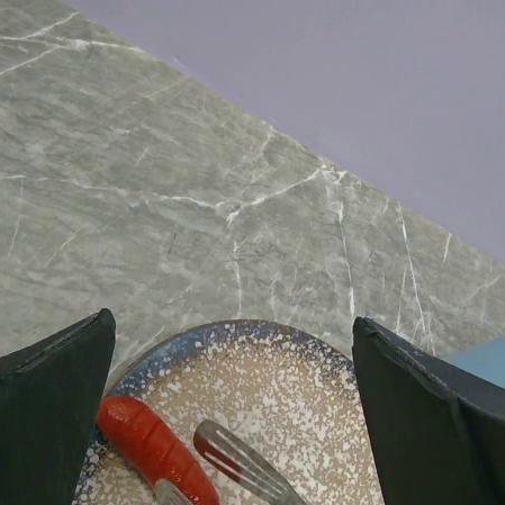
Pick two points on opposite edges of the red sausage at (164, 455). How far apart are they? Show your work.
Real size ≈ 2.6 cm
Opposite edges: (144, 475), (180, 441)
Size in pixels = √((180 - 144)² + (475 - 441)²) = 50 px
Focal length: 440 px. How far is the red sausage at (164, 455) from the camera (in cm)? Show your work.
Distance = focal length × real size / size in pixels = 440 × 2.6 / 50 = 22.9 cm
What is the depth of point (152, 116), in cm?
41.3
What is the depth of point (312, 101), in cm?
47.8
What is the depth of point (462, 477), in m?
0.072
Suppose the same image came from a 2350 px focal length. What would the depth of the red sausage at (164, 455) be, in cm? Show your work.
Distance = focal length × real size / size in pixels = 2350 × 2.6 / 50 = 122.2 cm
